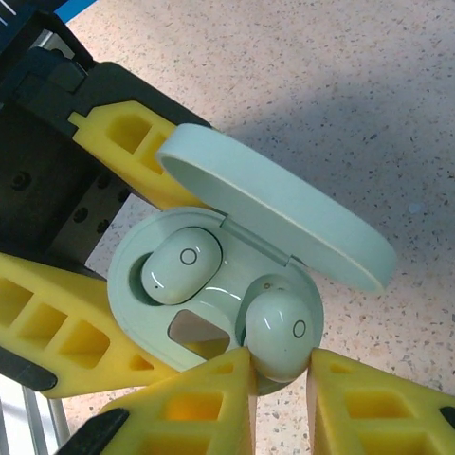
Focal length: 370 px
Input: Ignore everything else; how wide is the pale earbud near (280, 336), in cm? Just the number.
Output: 1.6
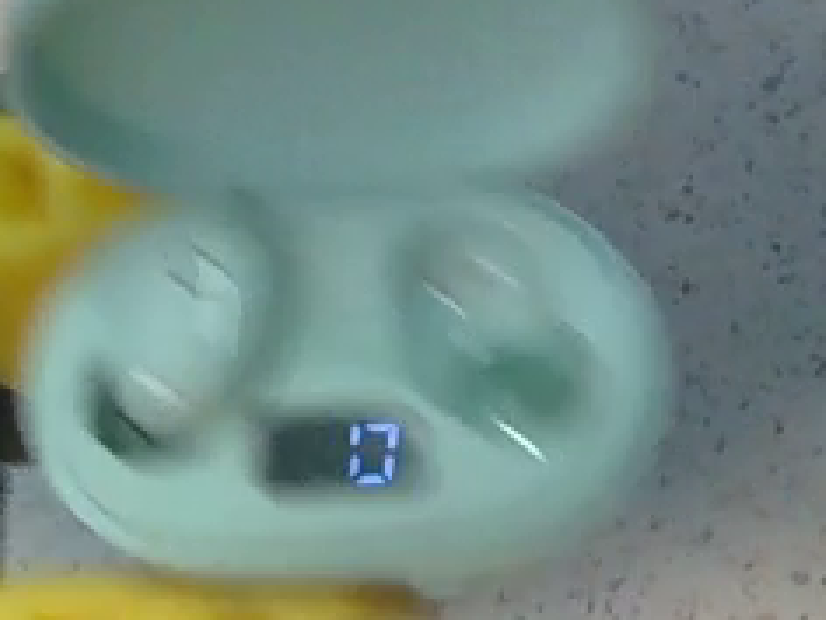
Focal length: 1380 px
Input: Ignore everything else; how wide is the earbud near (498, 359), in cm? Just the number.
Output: 1.4
